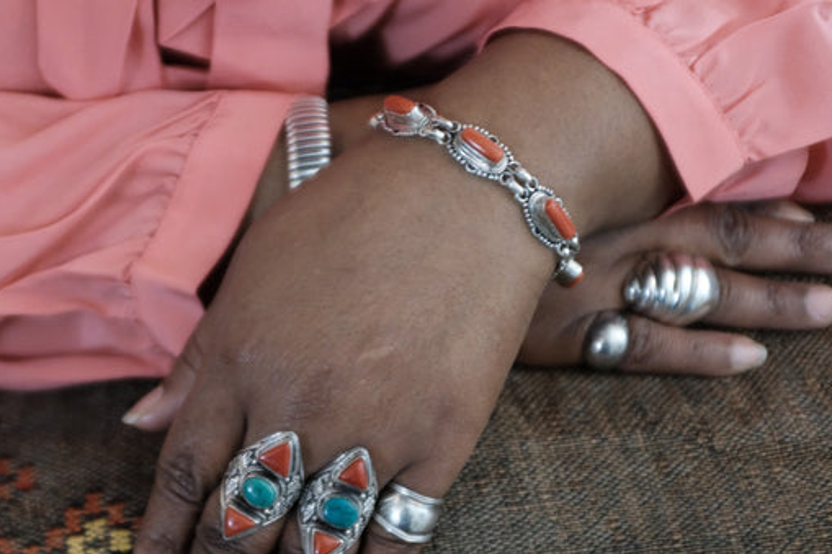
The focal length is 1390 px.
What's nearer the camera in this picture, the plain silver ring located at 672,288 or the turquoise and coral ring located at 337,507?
The turquoise and coral ring
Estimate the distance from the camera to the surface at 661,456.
410 mm
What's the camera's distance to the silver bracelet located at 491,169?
395 mm
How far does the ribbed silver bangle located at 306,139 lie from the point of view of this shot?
422 mm
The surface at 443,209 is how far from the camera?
392 mm
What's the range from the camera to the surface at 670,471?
407 mm
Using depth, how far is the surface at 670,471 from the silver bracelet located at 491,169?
103 mm
